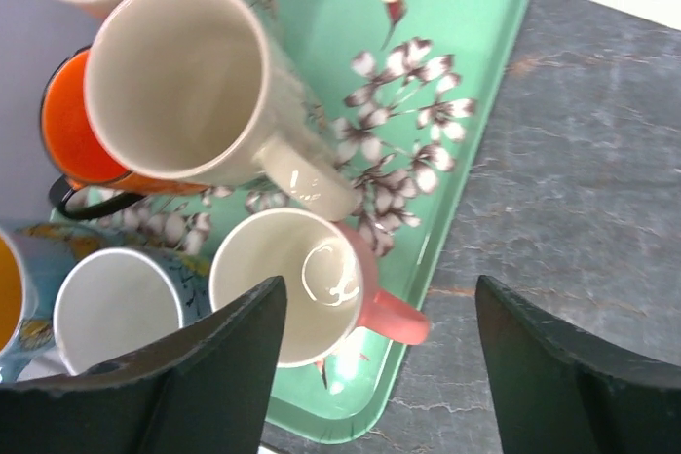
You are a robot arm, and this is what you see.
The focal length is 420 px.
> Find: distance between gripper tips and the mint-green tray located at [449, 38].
About 23.1 centimeters.
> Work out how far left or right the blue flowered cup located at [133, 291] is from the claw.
Probably 16.0 centimeters to the left.
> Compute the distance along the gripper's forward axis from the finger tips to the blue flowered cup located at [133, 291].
Approx. 6.4 centimeters.
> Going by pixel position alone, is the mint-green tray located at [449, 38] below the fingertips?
No.
